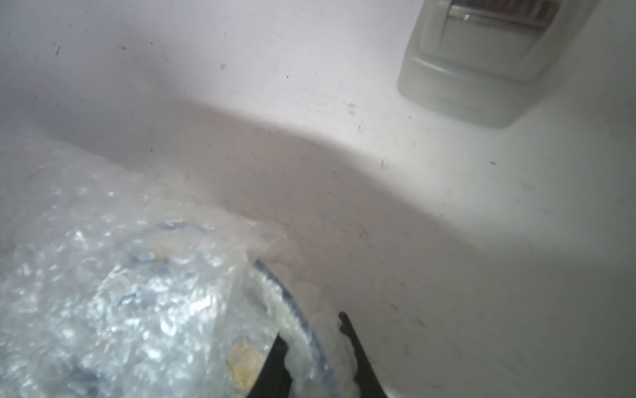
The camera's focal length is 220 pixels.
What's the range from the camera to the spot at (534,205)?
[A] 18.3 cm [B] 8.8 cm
B
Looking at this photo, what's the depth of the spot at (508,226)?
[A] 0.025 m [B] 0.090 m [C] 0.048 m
B
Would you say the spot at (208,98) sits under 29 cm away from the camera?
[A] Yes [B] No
A
